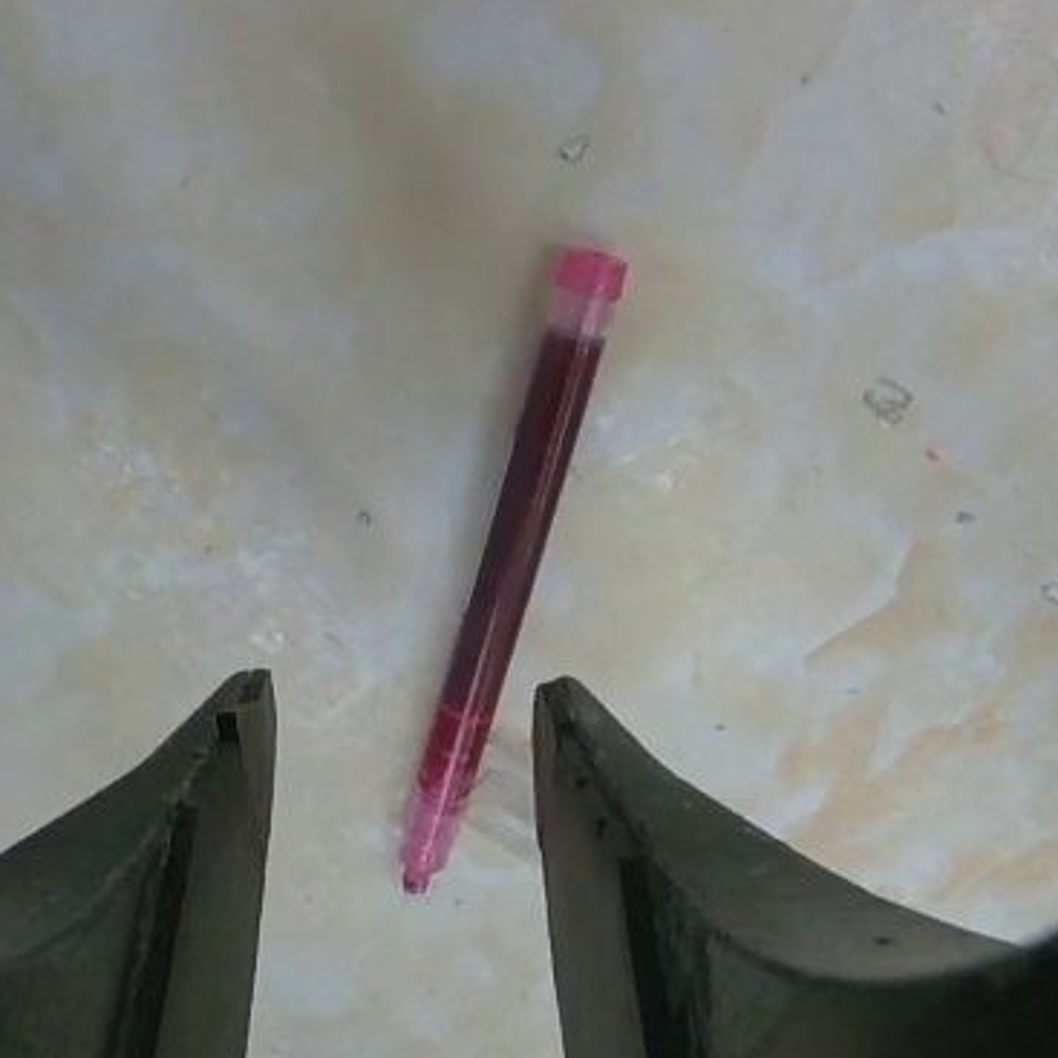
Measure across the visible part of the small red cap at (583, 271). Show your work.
Physical size ≈ 1.0 cm
Endpoints: (557, 265), (625, 282)
Apparent size = √((625 − 557)² + (282 − 265)²) = 70 px
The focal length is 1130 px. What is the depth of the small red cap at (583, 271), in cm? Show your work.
Distance = focal length × physical size ÷ apparent size = 1130 × 1.0 ÷ 70 = 16.1 cm
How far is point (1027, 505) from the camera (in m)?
0.18
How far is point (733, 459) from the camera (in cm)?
17.6
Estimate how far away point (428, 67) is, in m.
0.15
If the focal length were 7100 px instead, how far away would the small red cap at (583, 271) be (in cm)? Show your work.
Distance = focal length × physical size ÷ apparent size = 7100 × 1.0 ÷ 70 = 101.4 cm
